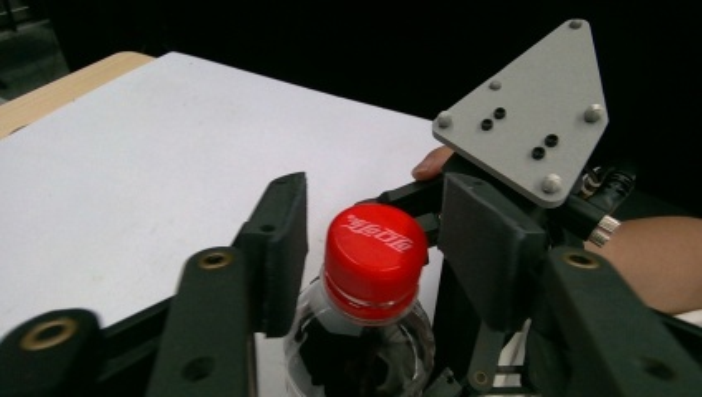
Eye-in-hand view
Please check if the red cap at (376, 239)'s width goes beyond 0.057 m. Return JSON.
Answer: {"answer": false}
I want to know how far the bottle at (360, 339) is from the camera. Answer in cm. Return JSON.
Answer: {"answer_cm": 11.5}
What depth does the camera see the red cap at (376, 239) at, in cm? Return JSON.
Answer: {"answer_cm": 10.4}
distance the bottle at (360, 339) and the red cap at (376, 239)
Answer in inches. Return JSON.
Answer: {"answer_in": 1.4}
